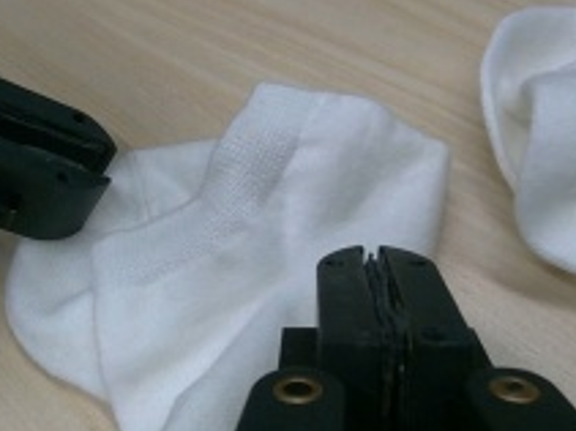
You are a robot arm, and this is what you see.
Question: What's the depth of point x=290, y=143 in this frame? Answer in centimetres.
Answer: Approximately 13.4 cm

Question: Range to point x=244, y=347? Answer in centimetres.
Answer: Approximately 11.1 cm

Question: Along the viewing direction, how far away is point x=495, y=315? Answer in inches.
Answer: Approximately 5.2 in

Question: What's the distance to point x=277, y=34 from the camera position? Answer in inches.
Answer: Approximately 7.8 in

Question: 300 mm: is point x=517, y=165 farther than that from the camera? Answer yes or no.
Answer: No

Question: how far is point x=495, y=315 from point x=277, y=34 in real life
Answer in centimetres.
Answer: Approximately 11.7 cm

